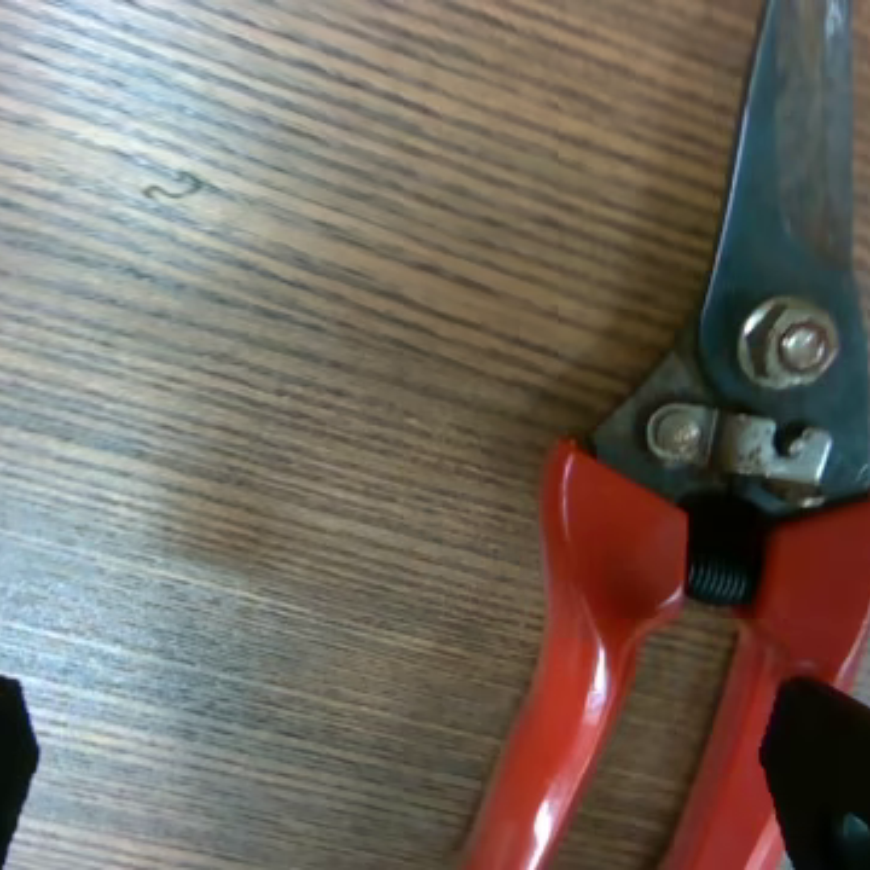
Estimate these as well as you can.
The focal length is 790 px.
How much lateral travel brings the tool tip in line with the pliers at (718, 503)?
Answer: It comes to 4.6 centimetres right.
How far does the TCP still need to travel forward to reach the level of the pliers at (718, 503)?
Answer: 2.6 centimetres in the pointing direction.
